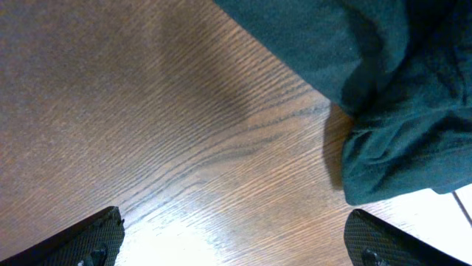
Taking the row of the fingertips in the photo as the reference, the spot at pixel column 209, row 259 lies below it.
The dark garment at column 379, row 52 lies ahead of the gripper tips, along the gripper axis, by 4.9 cm.
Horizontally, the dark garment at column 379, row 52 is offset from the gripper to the right.
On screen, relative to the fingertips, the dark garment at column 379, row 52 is higher.
